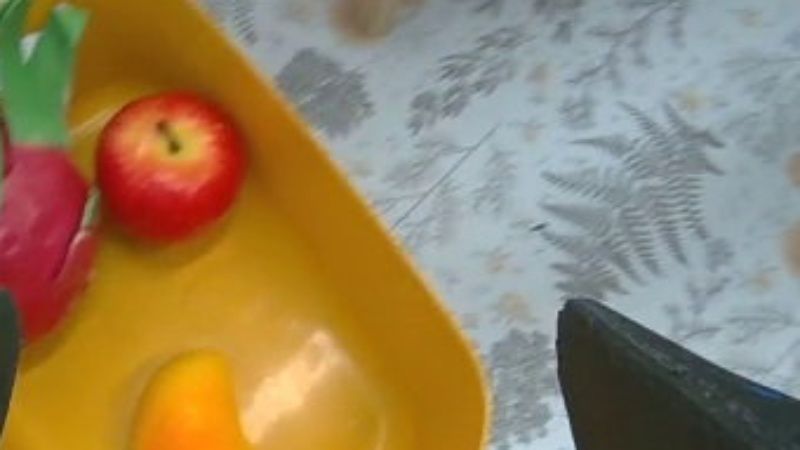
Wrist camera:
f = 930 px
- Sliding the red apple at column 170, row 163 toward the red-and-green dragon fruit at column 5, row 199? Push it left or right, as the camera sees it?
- left
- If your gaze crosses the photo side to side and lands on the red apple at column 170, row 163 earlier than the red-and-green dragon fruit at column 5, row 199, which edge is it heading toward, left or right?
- left
